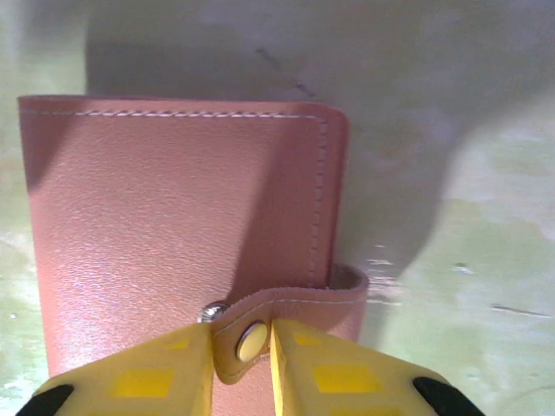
Query: How far must the fingertips go to be at the strap located at (288, 307)? [cm]
Result: 1.4
